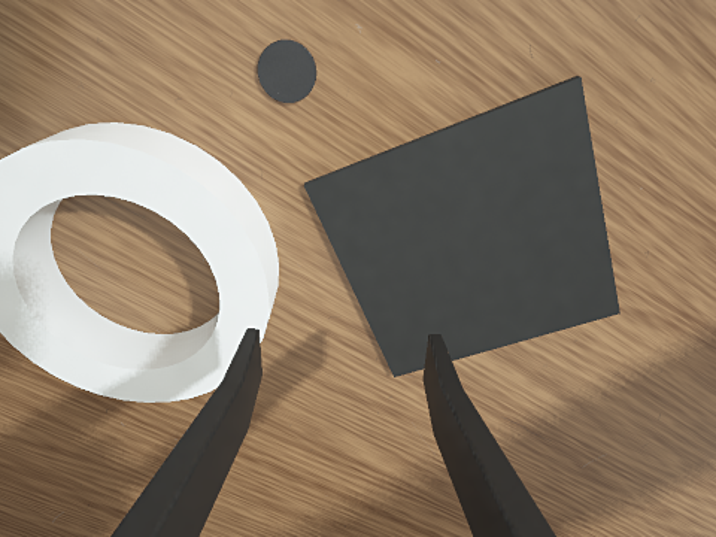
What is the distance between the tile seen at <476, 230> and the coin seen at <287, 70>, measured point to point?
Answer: Roughly 0.090 m.
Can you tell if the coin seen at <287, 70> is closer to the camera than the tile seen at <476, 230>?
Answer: Yes.
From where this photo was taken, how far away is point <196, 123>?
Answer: About 0.169 m from the camera.
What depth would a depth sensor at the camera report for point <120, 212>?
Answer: About 0.186 m.
